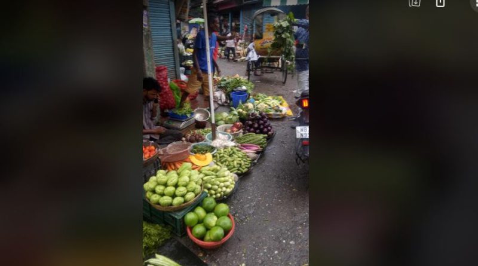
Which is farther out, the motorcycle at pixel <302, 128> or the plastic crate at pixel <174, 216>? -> motorcycle
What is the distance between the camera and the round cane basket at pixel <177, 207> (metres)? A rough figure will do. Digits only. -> 2.88
